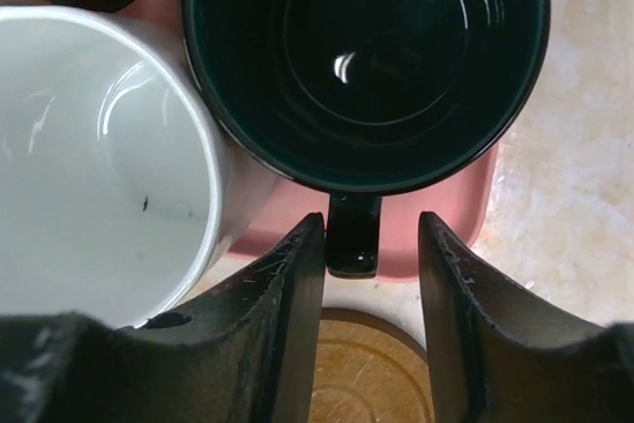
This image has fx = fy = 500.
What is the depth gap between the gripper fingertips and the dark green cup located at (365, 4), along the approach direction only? 2.2 inches
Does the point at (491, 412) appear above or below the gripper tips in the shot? below
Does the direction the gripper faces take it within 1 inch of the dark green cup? nope
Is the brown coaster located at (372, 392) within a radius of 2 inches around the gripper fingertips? nope
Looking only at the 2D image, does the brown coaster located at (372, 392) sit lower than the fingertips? yep
